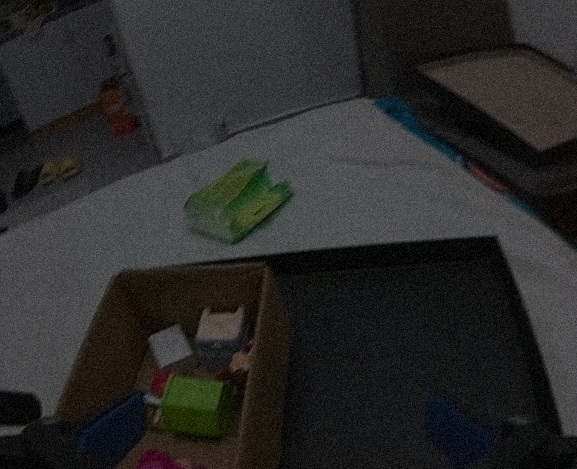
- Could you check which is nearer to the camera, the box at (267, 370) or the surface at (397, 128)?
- the box at (267, 370)
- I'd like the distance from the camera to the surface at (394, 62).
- 34.2 inches
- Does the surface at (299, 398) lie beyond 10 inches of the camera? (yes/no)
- yes
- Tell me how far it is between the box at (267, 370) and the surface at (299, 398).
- 3.1 inches
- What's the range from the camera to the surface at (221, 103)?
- 66.2 inches
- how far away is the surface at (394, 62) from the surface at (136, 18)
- 39.6 inches
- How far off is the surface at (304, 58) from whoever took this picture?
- 67.1 inches
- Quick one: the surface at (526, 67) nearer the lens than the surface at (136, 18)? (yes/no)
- yes
